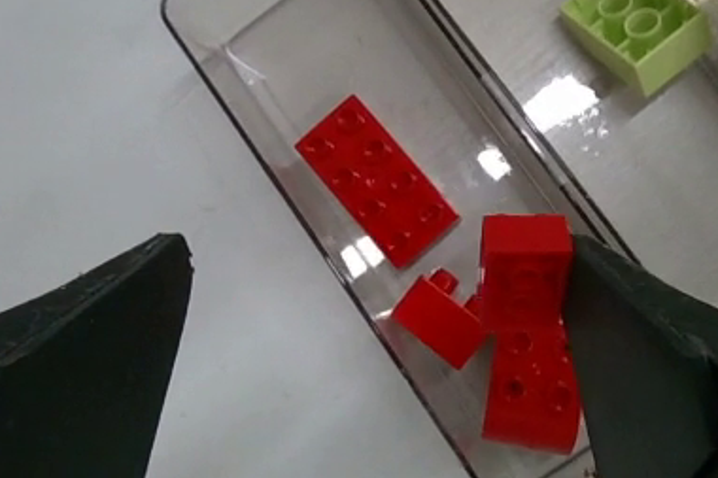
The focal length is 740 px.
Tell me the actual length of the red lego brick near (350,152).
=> 6.3 centimeters
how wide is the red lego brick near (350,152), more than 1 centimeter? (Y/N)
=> Y
